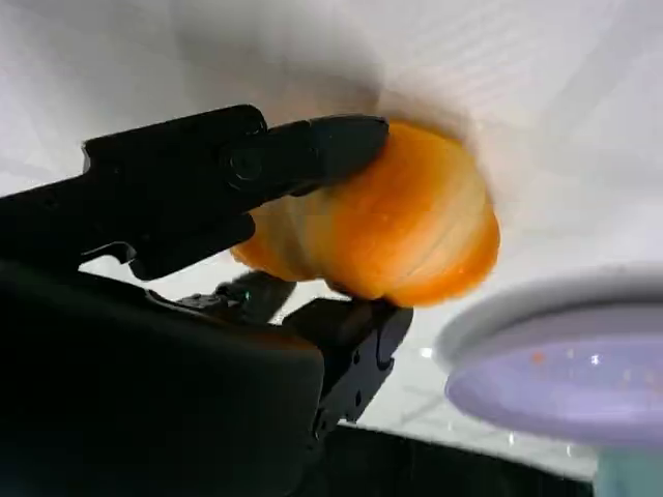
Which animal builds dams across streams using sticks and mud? A beaver
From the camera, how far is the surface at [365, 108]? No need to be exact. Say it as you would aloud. thirteen centimetres
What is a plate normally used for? Serving or holding food
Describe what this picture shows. A black robotic gripper is holding a golden-brown bread roll over a white surface, with part of a pale purple dish at the right.
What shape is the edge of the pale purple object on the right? Its edge is curved and rounded.
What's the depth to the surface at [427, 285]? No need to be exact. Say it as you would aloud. twelve centimetres
